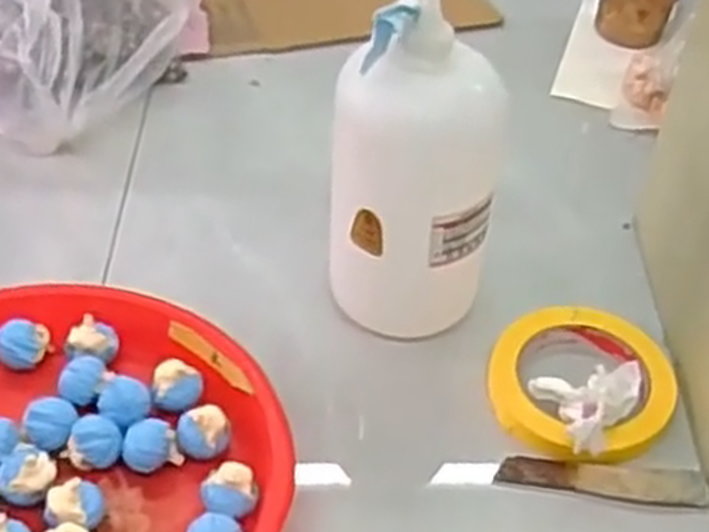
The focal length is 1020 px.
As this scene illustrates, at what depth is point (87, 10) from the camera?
2.471 ft

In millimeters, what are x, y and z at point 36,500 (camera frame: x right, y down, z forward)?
(-155, 116, 521)

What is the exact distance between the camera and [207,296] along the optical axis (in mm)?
652

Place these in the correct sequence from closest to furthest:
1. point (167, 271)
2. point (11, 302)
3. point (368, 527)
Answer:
point (368, 527) < point (11, 302) < point (167, 271)

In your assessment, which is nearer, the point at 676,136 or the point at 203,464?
the point at 203,464

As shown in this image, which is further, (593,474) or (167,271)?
(167,271)

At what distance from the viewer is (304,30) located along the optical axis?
0.868 metres

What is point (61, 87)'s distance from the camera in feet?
2.399

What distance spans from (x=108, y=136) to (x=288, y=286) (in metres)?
0.192

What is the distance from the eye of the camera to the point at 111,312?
595 millimetres

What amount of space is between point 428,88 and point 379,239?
0.302 ft

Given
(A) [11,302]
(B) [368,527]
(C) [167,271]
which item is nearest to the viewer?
(B) [368,527]

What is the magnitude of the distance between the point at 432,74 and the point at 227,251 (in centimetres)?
22.2

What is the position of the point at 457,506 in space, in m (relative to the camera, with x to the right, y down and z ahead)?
(0.055, 0.128, 0.537)

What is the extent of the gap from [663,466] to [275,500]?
219 millimetres

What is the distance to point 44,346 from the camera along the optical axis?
0.590m

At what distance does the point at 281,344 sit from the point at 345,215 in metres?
0.099

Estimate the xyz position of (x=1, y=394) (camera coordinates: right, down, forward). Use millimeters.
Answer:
(-194, 71, 589)

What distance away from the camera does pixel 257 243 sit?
0.691m

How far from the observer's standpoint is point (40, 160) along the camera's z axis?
0.724 m

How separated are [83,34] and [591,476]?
468 millimetres

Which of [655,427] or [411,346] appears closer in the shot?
[655,427]

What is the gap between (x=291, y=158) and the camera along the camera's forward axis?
75.9 cm
